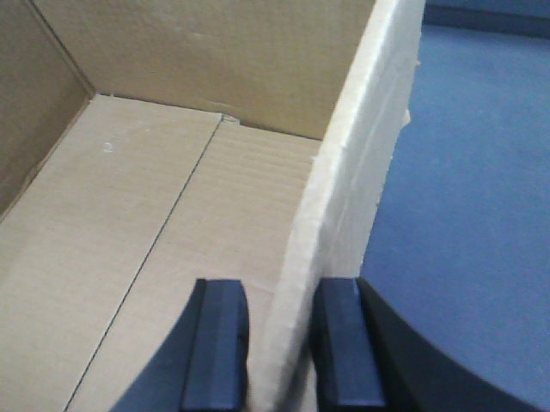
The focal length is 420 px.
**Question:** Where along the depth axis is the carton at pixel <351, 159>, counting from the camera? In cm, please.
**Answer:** It's 11 cm away.

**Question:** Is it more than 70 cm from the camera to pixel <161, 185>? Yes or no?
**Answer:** No.

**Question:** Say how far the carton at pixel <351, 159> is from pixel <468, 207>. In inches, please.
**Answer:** About 19 in, straight-line.

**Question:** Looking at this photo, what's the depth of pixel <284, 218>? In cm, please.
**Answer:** 32 cm or so.

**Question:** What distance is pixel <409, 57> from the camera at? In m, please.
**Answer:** It's about 0.17 m away.

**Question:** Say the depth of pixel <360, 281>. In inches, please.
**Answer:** Roughly 4 in from the viewpoint.

